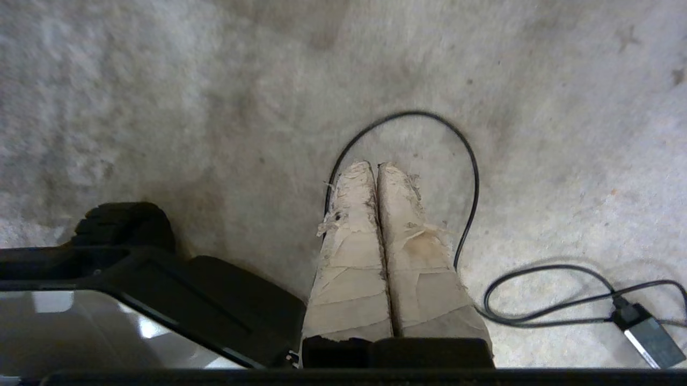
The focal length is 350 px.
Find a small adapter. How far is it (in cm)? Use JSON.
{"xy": [657, 347], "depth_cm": 50.3}
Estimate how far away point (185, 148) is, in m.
0.480
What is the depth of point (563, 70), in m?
0.423
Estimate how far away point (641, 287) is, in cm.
50.6
